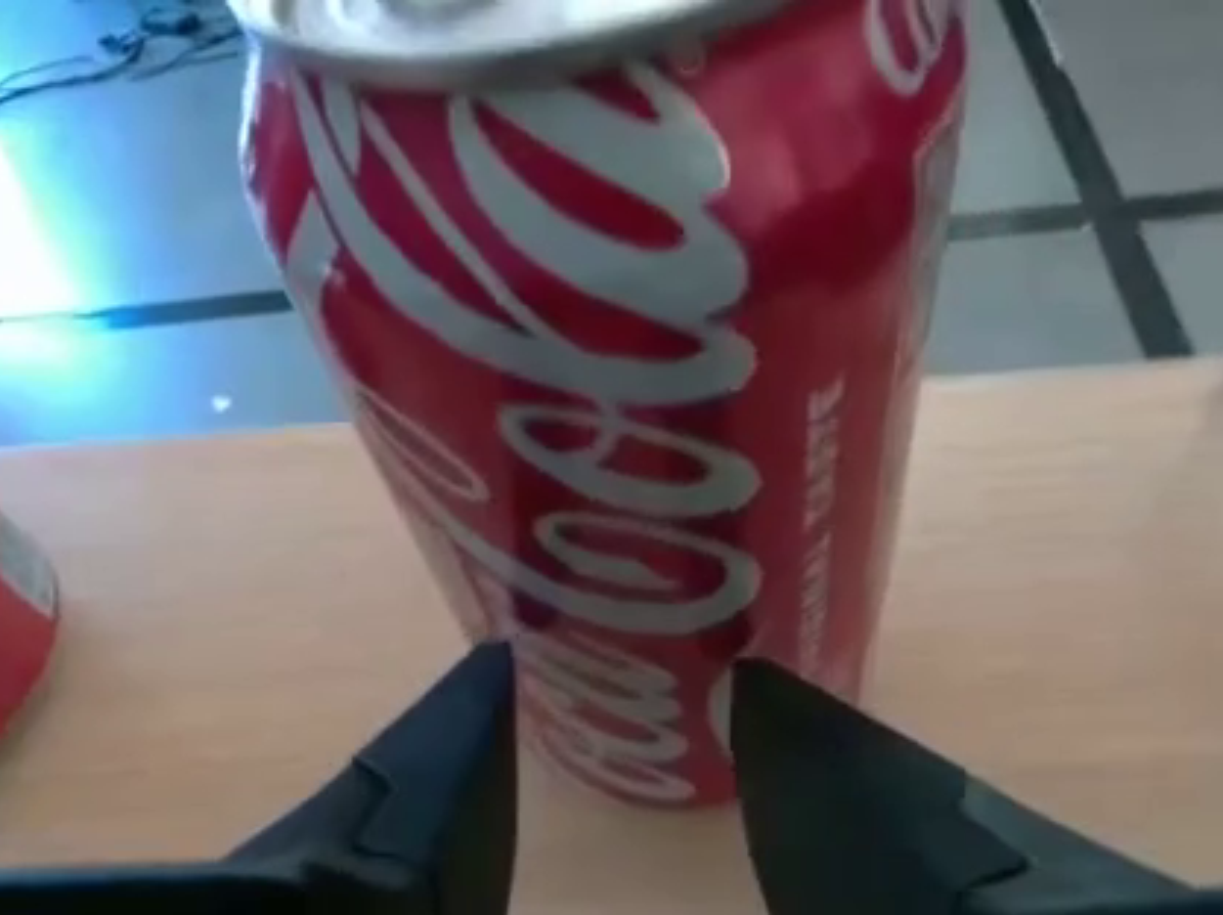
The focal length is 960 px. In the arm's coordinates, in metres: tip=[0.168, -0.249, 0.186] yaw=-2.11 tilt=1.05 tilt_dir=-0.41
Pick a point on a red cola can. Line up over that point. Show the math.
Red cola can: at (617, 382)
Spot straight below the gripper: (650, 693)
Error right in the image ≈ 0.004 m
Error up in the image ≈ 0.001 m
Image right, in the arm's axes = (cos(yaw), sin(yaw)) = (cos(-2.11), sin(-2.11)) = (-0.513, -0.858)
Image up, in the arm's axes = (-sin(yaw), cos(yaw)) = (0.858, -0.513)
Move = error right · image right + error up · image up = 0.004 · (-0.513, -0.858) + 0.001 · (0.858, -0.513) = (-0.001, -0.004) m
Goal = tip + move = (0.168, -0.249) + (-0.001, -0.004) = (0.167, -0.253) m
Length of the move = √((-0.001)² + (-0.004)²) = 0.004 m
Lined up already (within 0.02 m)? 0.004 < 0.02, so yes
